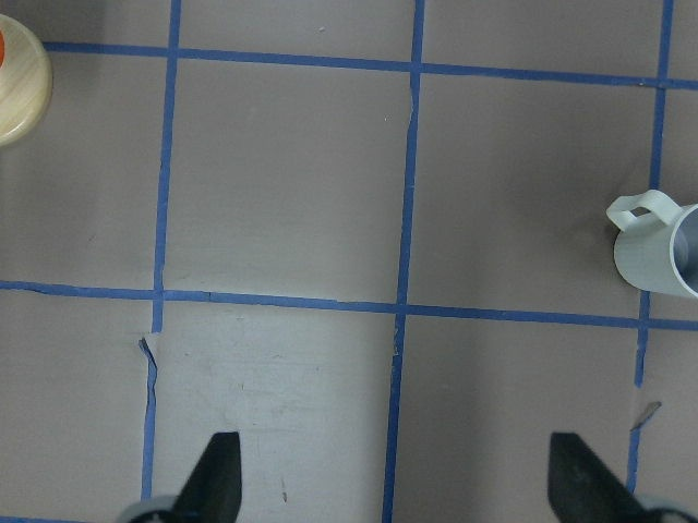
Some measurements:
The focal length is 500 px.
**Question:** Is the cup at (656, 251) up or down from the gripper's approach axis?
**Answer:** up

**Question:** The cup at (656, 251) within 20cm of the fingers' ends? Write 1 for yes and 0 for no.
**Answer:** 0

